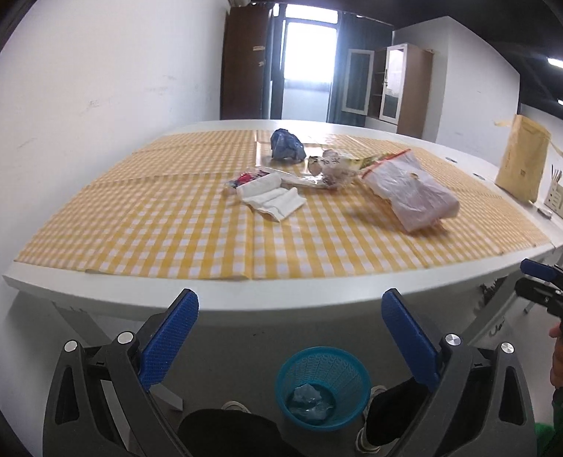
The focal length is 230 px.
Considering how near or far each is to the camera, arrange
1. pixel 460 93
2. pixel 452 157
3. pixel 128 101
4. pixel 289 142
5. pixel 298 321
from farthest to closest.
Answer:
pixel 460 93 → pixel 452 157 → pixel 128 101 → pixel 289 142 → pixel 298 321

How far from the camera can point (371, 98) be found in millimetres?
2740

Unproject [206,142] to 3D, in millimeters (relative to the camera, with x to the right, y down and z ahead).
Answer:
(-237, -269, 651)

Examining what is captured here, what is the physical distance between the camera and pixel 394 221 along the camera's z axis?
11.69 inches

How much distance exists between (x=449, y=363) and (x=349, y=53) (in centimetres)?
381.0

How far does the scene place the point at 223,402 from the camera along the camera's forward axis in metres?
0.64

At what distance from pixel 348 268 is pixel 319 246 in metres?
0.04

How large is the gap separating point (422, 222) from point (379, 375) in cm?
79.6

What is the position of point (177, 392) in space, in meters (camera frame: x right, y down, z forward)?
(-0.410, 0.631, 0.636)

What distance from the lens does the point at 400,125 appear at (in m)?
2.22

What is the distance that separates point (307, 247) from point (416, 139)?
1.38 metres

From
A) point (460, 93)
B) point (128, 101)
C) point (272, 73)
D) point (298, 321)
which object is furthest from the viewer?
point (272, 73)

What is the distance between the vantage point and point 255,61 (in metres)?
1.95

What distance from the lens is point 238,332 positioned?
91.7 centimetres

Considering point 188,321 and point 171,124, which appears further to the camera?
point 171,124

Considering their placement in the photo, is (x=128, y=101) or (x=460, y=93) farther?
(x=460, y=93)

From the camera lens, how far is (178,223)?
0.879 feet

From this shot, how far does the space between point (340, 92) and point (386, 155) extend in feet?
11.04

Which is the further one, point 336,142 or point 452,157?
point 452,157

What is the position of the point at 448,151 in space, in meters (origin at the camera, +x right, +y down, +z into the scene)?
(1.037, -0.484, 1.072)

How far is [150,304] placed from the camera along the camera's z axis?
0.535 ft

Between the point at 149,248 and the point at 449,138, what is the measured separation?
9.822 feet

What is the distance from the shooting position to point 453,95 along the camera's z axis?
5.614 ft
